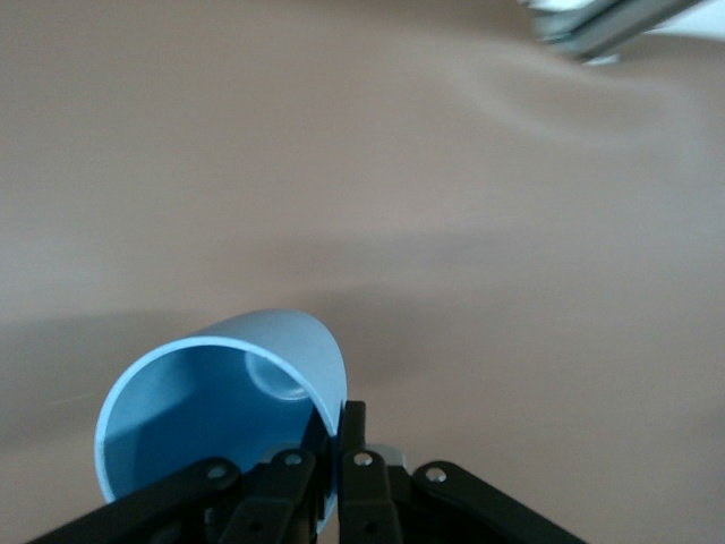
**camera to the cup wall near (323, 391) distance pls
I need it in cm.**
13.6 cm

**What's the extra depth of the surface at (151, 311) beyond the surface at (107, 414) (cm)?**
17.3 cm

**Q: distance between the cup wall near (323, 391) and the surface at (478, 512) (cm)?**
5.8 cm

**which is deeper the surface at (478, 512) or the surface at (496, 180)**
the surface at (496, 180)

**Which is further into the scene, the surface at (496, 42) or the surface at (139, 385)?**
the surface at (496, 42)

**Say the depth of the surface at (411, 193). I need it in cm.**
37.5 cm

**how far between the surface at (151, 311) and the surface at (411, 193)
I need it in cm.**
22.3 cm

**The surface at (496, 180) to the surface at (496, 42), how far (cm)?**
12.8 cm

